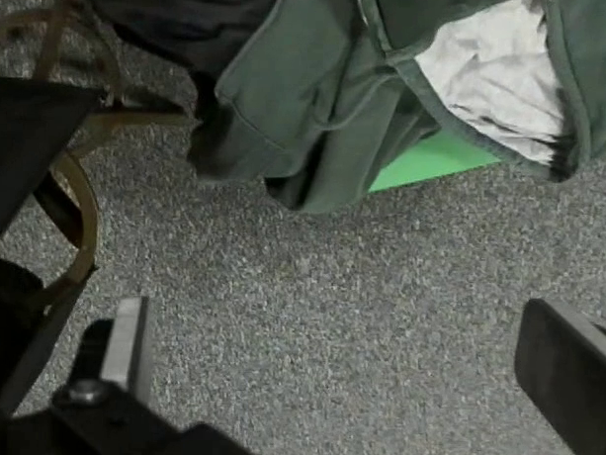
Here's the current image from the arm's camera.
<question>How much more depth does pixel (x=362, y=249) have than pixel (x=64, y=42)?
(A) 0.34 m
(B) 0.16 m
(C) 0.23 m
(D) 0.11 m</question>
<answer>(A)</answer>
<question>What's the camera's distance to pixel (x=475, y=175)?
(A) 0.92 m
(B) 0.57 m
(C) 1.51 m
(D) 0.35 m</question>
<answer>(C)</answer>
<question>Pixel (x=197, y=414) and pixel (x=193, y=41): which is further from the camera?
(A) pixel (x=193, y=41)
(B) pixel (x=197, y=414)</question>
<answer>(B)</answer>
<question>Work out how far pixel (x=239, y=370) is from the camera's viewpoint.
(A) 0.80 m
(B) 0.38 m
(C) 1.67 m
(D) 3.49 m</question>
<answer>(C)</answer>
